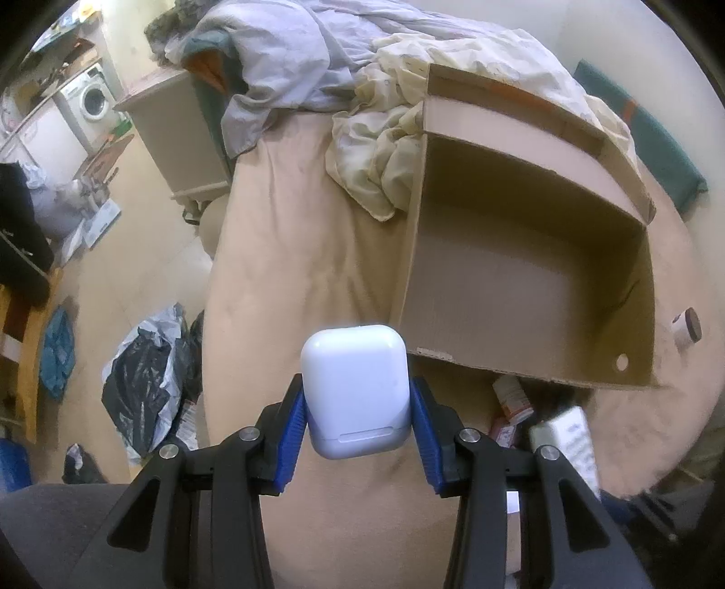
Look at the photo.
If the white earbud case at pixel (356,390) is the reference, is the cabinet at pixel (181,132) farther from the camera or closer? farther
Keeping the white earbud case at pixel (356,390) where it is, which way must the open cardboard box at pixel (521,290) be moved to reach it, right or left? left
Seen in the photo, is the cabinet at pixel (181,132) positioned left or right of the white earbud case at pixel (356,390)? left
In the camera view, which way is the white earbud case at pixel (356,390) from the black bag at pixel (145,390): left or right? right
